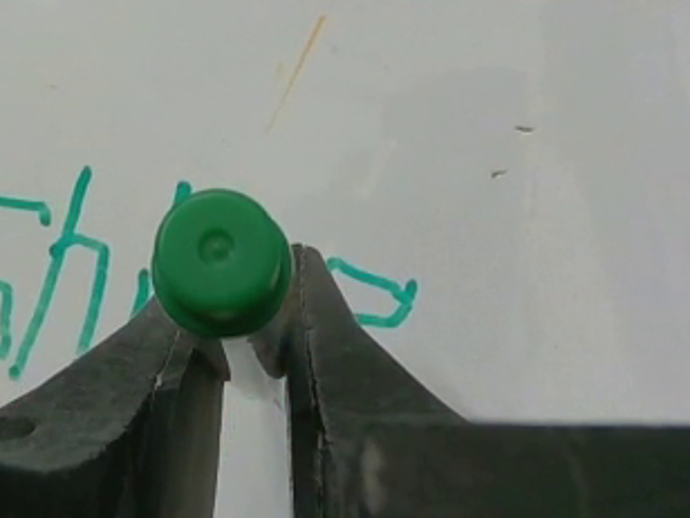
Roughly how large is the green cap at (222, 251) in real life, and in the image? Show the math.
Real span ~ 1.5 cm
Endpoints: (222, 191), (222, 335)
Span in pixels = 335 - 191 = 144 px
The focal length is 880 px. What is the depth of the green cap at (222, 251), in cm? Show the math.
Depth = focal length * real span / span in pixels = 880 * 1.5 / 144 = 9.2 cm
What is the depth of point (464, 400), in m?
0.183
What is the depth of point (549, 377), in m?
0.180
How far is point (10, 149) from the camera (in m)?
0.202
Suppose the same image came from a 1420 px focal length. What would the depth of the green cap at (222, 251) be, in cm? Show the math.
Depth = focal length * real span / span in pixels = 1420 * 1.5 / 144 = 14.8 cm
